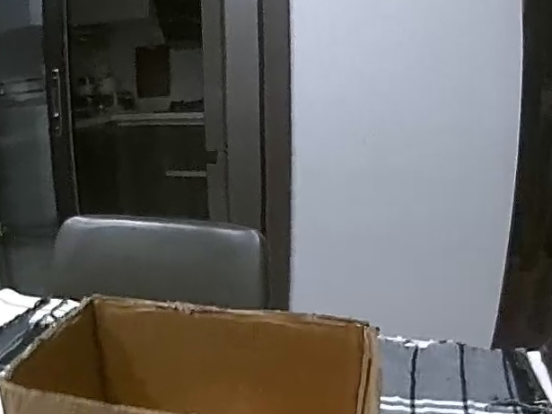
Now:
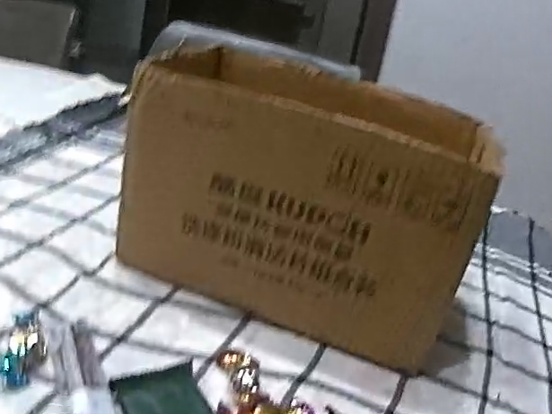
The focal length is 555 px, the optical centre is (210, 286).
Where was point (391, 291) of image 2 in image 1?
out of view
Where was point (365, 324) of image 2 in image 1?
out of view
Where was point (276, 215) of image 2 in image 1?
out of view
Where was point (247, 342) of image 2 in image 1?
out of view
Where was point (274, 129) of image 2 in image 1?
out of view
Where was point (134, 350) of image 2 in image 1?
out of view
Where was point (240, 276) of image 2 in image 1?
out of view
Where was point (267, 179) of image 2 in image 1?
out of view
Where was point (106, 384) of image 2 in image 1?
out of view
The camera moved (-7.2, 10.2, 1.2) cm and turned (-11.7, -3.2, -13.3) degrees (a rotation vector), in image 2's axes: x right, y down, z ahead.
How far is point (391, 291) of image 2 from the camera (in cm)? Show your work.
Same point in image 1: out of view, so can't triangulate
Depth: about 32.6 cm
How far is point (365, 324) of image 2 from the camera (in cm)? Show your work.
Same point in image 1: out of view, so can't triangulate
Depth: about 34.5 cm
